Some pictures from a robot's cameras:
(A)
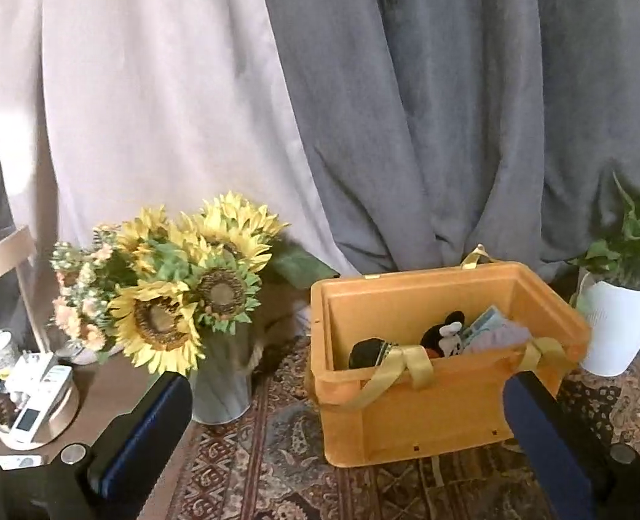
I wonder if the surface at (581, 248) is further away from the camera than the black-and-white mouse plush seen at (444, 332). Yes
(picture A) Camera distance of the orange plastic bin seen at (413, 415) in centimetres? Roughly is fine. 35 centimeters
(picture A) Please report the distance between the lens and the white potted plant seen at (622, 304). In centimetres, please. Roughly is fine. 36 centimeters
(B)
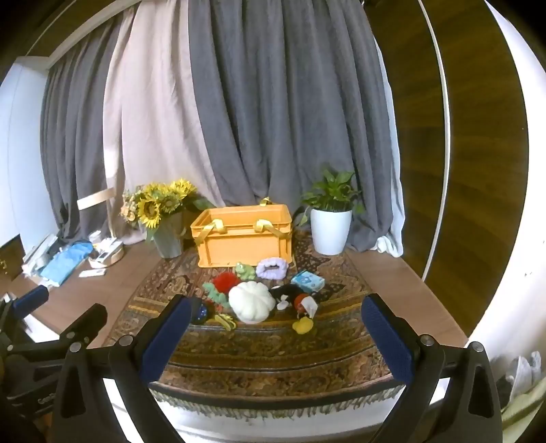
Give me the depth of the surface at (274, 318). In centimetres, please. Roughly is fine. 43 centimeters
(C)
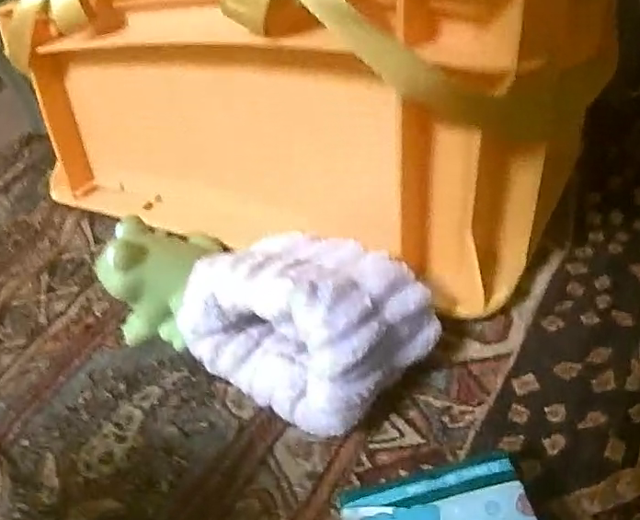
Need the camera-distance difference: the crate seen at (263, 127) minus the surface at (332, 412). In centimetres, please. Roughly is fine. 5 centimeters
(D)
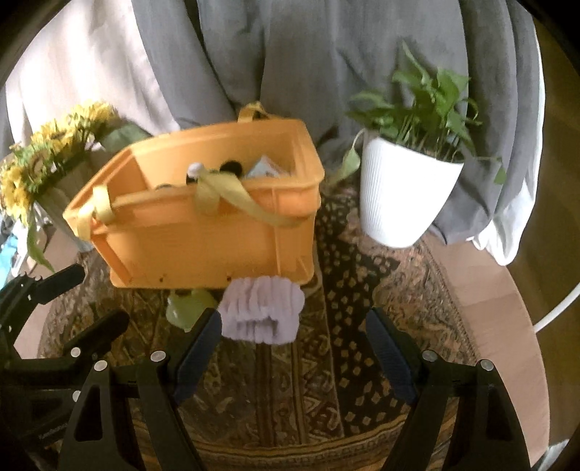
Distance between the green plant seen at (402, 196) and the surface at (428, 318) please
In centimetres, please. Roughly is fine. 15 centimeters
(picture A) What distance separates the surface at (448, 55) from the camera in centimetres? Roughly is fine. 40 centimeters
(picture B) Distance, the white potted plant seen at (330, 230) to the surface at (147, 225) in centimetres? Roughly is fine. 57 centimeters
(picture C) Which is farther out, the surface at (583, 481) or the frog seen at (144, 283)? The frog seen at (144, 283)
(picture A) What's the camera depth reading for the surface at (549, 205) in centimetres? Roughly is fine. 53 centimeters
